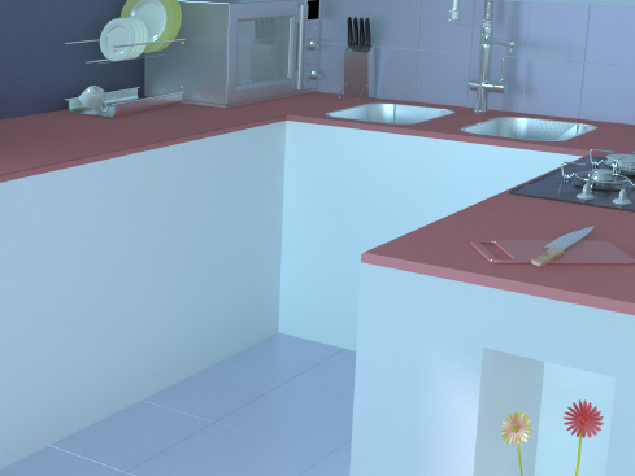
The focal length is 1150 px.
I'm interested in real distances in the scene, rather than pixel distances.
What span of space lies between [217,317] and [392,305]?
5.08 feet

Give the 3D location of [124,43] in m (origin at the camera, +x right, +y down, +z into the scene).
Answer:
(-0.62, -0.63, 3.64)

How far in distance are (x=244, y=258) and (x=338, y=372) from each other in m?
0.46

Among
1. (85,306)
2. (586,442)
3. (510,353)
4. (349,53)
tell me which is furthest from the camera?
(349,53)

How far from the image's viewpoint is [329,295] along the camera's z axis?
382 centimetres

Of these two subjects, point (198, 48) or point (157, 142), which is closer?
point (157, 142)

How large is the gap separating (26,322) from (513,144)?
1.49 metres

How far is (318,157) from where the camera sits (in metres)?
3.73

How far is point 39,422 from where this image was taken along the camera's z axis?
2.94 meters

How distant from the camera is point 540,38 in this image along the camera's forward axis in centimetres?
390

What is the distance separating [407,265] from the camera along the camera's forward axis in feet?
6.85

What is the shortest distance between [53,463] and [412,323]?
1.22m

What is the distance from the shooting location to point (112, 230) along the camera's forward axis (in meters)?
3.07

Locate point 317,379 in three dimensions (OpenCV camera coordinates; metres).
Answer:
(0.00, 0.43, 3.55)

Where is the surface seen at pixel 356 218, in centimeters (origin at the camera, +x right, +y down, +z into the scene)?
(12, -6, 371)

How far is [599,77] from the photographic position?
3.83 meters

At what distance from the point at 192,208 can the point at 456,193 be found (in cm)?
79

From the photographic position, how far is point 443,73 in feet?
13.4

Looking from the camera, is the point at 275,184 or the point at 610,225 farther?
the point at 275,184

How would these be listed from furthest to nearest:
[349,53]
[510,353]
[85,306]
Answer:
[349,53]
[85,306]
[510,353]

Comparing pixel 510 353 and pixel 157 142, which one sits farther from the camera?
pixel 157 142

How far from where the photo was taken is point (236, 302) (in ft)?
12.1

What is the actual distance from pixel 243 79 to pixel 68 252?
122 cm
